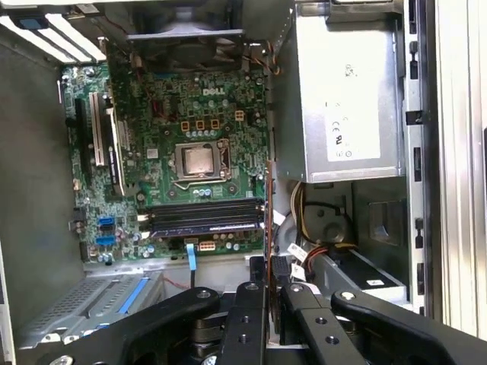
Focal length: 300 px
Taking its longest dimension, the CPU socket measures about 6.6 cm.
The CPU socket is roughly 4.7 cm across.
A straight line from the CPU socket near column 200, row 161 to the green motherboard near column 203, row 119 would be 5.2 cm long.
